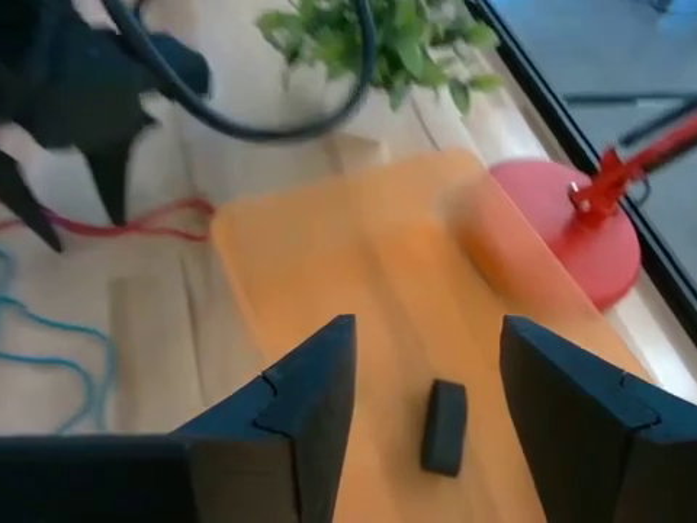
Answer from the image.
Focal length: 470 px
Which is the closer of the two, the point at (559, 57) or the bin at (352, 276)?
the bin at (352, 276)

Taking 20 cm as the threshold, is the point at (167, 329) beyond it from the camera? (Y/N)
Y

